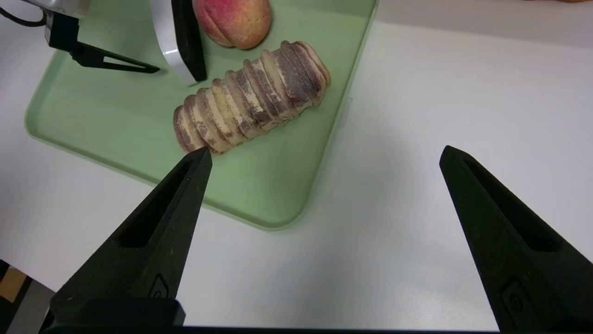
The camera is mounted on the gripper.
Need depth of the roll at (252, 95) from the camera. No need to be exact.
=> 26 cm
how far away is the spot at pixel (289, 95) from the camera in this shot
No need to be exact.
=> 26 cm
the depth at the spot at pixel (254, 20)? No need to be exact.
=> 28 cm
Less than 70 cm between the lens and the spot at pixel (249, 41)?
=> Yes
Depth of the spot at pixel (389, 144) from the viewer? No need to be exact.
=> 26 cm
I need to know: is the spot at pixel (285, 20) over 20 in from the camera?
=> No
